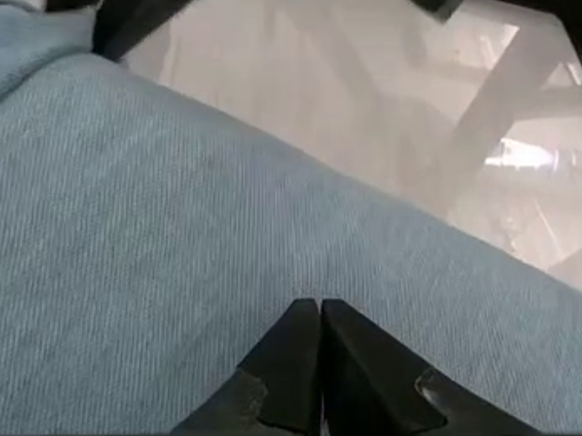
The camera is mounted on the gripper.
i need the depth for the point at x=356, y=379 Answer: About 0.076 m.
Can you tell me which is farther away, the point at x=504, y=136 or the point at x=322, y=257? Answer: The point at x=504, y=136.
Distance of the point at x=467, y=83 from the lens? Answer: About 0.371 m.
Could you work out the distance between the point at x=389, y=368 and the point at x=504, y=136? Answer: About 0.303 m.
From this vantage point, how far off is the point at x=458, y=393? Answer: About 0.067 m.
